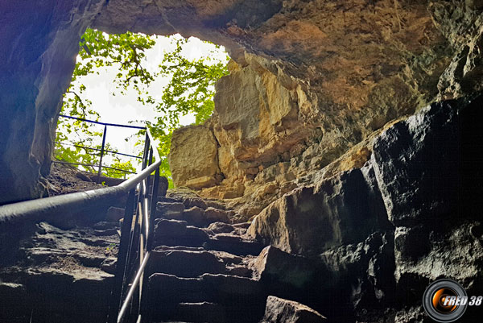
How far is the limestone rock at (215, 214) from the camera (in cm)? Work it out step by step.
Edge pixels: (204, 214), (228, 215)
Real size ≈ 36.7 cm
Size in pixels = √((228 − 204)² + (215 − 214)²) = 24 px
Focal length ≈ 330 px
Distance from the camera = focal length × real size ÷ size in pixels = 330 × 36.7 ÷ 24 = 504.6 cm
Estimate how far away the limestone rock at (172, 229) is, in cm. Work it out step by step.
Edge pixels: (154, 227), (186, 229)
Real size ≈ 36.8 cm
Size in pixels = √((186 − 154)² + (229 − 227)²) = 32 px
Distance from the camera = focal length × real size ÷ size in pixels = 330 × 36.8 ÷ 32 = 379.5 cm
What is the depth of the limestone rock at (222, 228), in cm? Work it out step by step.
Edge pixels: (207, 228), (233, 227)
Real size ≈ 35.3 cm
Size in pixels = √((233 − 207)² + (228 − 227)²) = 26 px
Distance from the camera = focal length × real size ÷ size in pixels = 330 × 35.3 ÷ 26 = 448.0 cm
